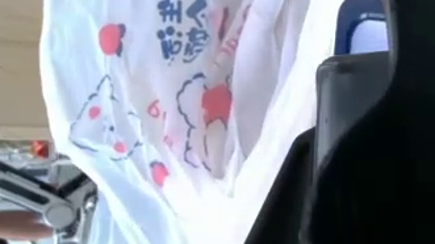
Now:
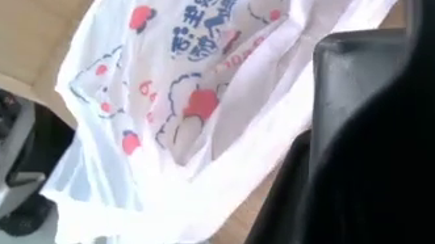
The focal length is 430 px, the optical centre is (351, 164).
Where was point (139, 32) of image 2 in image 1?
[120, 53]
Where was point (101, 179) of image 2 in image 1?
[134, 228]
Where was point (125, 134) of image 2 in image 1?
[152, 166]
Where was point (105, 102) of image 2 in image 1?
[118, 142]
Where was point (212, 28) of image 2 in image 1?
[197, 15]
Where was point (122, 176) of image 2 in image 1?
[158, 218]
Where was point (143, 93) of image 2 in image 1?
[155, 116]
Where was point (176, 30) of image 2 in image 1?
[161, 34]
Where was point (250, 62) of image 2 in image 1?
[243, 40]
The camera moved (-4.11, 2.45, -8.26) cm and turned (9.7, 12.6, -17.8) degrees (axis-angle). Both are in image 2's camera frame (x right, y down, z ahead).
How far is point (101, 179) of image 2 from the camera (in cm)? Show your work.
Same point in image 1: (134, 228)
Lens distortion: small
With the camera's turn undone = (134, 228) rotated by (-9.7, -12.6, 17.8) degrees = (-34, 220)
Shift in x = -34 - 101 = -135 px
Pixels from centre = -34 - 351 = -385 px
Depth = (focal length × move right - pixels from centre × move ahead) / shift = (430 × (-4.11) - (-385) × (-8.26)) / (-135) = (-1767.3 - 3180.1) / (-135) = -4947.4 / (-135) = 36.6 cm
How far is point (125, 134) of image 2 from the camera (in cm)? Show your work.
Same point in image 1: (152, 166)
Lens distortion: small
With the camera's turn undone = (152, 166) rotated by (-9.7, -12.6, 17.8) degrees = (21, 158)
Shift in x = 21 - 125 = -104 px
Pixels from centre = 21 - 351 = -330 px
Depth = (focal length × move right - pixels from centre × move ahead) / shift = (430 × (-4.11) - (-330) × (-8.26)) / (-104) = (-1767.3 - 2725.8) / (-104) = -4493.1 / (-104) = 43.2 cm
